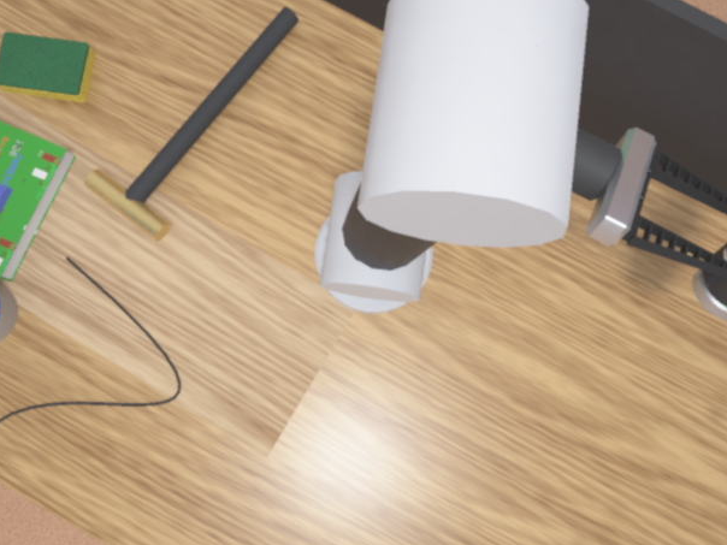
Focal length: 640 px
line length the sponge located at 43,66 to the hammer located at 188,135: 19.7 cm.
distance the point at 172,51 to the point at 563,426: 67.0 cm.
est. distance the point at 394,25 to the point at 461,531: 59.8 cm.
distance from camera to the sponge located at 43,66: 77.4 cm.
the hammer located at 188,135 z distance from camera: 76.8 cm.
